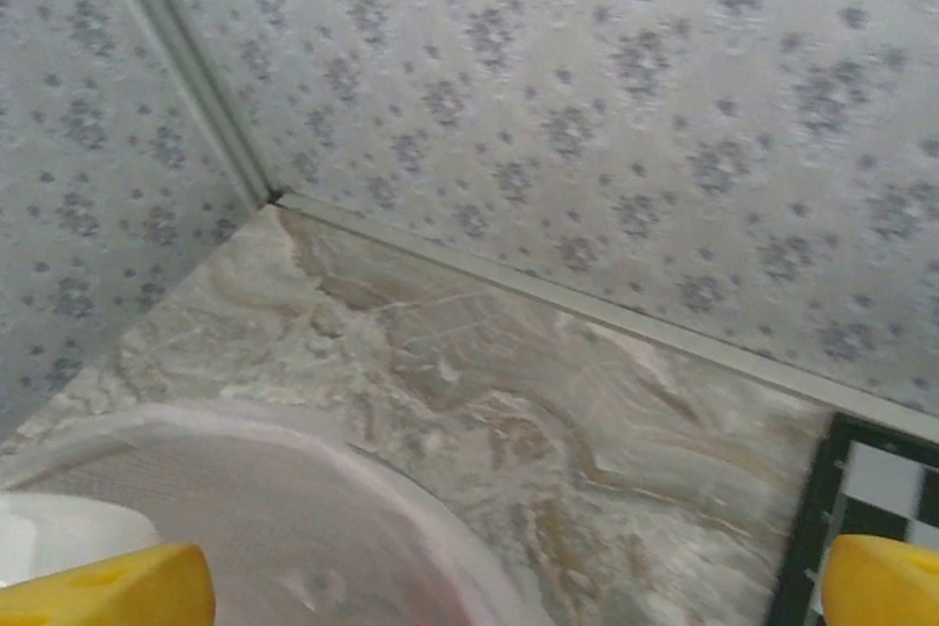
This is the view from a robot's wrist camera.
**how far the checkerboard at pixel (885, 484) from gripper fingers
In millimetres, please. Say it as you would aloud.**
three hundred ninety-nine millimetres

